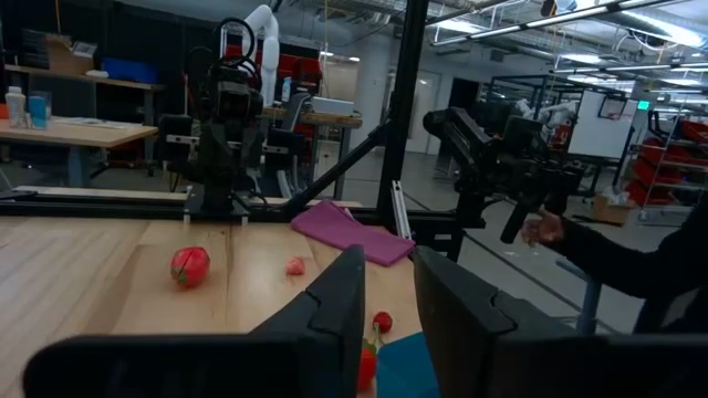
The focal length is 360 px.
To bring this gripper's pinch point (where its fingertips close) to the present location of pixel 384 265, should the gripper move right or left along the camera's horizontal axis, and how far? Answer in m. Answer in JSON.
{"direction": "right", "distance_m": 0.038}

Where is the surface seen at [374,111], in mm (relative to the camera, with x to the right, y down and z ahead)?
(273, -1412, 5501)

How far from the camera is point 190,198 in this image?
76.0 centimetres

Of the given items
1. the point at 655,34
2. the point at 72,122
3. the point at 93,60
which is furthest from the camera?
the point at 655,34

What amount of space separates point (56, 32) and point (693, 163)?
7928 mm

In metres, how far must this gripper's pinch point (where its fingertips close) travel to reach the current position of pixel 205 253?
0.44

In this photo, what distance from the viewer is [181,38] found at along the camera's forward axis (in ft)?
14.62

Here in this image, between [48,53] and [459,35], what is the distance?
204.04 inches

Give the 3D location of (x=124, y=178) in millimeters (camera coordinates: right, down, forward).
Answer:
(-2556, -270, 3910)

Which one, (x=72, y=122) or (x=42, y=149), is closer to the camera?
(x=72, y=122)

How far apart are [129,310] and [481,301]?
1.494 ft

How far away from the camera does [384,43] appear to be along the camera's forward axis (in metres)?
5.32

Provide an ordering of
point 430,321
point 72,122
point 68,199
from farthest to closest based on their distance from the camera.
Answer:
point 72,122 → point 68,199 → point 430,321

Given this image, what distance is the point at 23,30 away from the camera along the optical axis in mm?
4050

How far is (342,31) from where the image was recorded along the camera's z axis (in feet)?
17.10

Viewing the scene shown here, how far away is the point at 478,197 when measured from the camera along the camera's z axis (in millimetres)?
876

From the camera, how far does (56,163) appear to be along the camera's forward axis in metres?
2.71

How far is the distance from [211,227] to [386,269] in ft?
1.14

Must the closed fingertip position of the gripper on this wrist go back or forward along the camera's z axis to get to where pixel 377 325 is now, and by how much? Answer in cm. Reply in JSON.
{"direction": "forward", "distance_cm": 32.8}

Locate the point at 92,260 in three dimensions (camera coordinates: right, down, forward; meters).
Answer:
(-0.379, 0.082, 0.509)

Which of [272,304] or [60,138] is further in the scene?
[60,138]

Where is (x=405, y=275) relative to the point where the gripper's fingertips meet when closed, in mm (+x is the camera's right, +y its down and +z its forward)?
(71, 102, 485)

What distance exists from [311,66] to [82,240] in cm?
372.7

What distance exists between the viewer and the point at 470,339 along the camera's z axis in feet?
0.22

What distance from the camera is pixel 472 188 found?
2.802 ft

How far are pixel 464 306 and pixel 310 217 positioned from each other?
708 millimetres

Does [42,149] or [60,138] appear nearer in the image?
[60,138]
